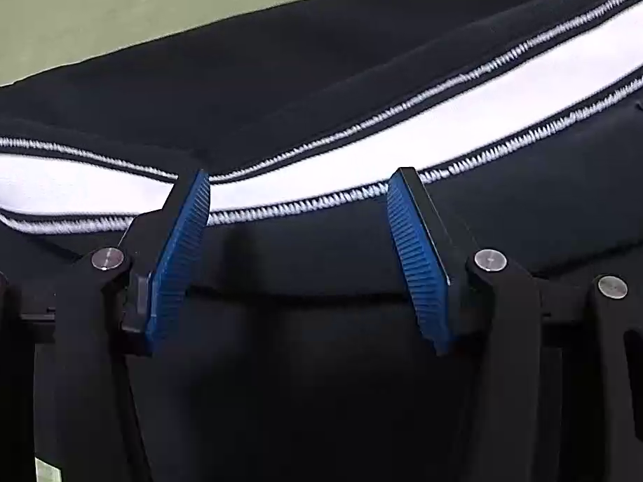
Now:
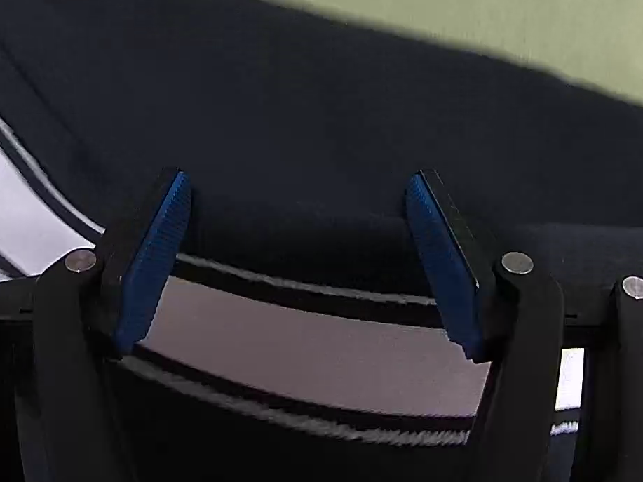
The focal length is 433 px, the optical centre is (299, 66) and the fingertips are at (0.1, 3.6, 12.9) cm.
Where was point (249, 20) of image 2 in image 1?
[244, 26]
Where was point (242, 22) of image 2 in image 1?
[242, 28]
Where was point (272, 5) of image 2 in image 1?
[256, 12]
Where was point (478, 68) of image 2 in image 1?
out of view
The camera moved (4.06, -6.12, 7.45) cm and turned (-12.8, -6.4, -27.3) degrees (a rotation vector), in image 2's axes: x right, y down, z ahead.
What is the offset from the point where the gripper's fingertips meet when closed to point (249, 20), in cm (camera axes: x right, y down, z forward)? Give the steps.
Match in image 1: (244, 26)
Lens distortion: small
Without the rotation = (244, 26) rotated by (12.8, 6.4, 27.3) degrees = (338, -82)
Shift in y = -82 − 20 = -102 px
Pixels from centre = -82 − 66 = -148 px
Depth = (focal length × move down − pixels from centre × move ahead) / shift = (433 × (-6.12) − (-148) × 7.45) / (-102) = (-2649.96 − (-1102.6)) / (-102) = -1547.36 / (-102) = 15.2 cm
Right of the camera = (x − centre x) × depth / focal length = (249 − 299) × 15.2 / 433 = -1.8 cm
Down from the camera = (y − centre y) × depth / focal length = (20 − 66) × 15.2 / 433 = -1.6 cm
From the fingertips = (right, down, depth) − fingertips = (-1.8, -1.6, 15.2) − (0.1, 3.6, 12.9) = (-1.9, -5.2, 2.3) cm
Would closing now pinch that exact spot? no
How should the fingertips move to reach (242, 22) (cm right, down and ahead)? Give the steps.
Match in image 1: (242, 28)
Lens distortion: small
Without the rotation = (242, 28) rotated by (12.8, 6.4, 27.3) degrees = (336, -81)
Shift in y = -81 − 22 = -103 px
Pixels from centre = -81 − 66 = -147 px
Depth = (focal length × move down − pixels from centre × move ahead) / shift = (433 × (-6.12) − (-147) × 7.45) / (-103) = (-2649.96 − (-1095.15)) / (-103) = -1554.81 / (-103) = 15.1 cm
Right of the camera = (x − centre x) × depth / focal length = (242 − 299) × 15.1 / 433 = -2.0 cm
Down from the camera = (y − centre y) × depth / focal length = (22 − 66) × 15.1 / 433 = -1.5 cm
From the fingertips = (right, down, depth) − fingertips = (-2.0, -1.5, 15.1) − (0.1, 3.6, 12.9) = (-2.1, -5.1, 2.2) cm
Would closing now pinch that exact spot? no
